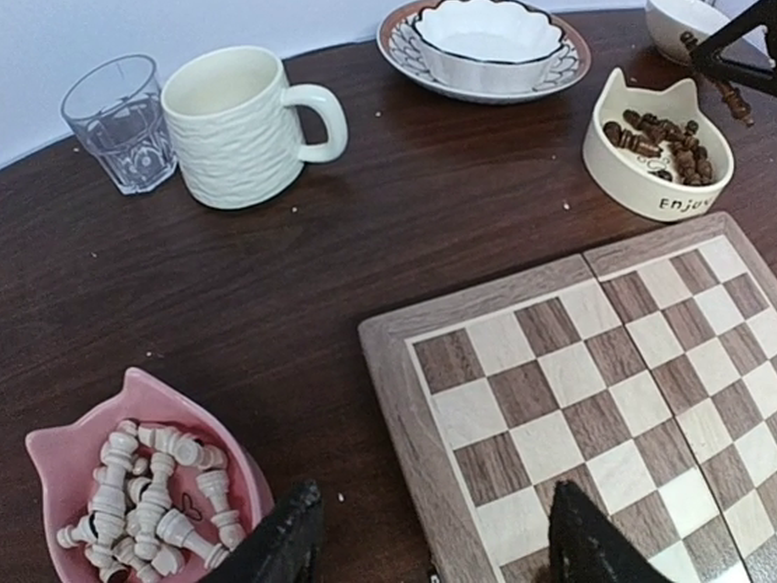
| Euclidean distance to the pink bowl at x=63, y=453 from fingertips | 21.7 centimetres |
| the patterned plate at x=396, y=37 depth along approach from the jaw tips | 39.5 centimetres |
| the patterned plate at x=396, y=37 up/down from approach axis (gripper frame) | Up: 10.9 centimetres |
| L/R offset from the jaws to the patterned plate at x=396, y=37 | Left: 3.9 centimetres |
| the mug position wrt fingertips | Left: 12.6 centimetres, then up: 5.9 centimetres, then forward: 22.1 centimetres |
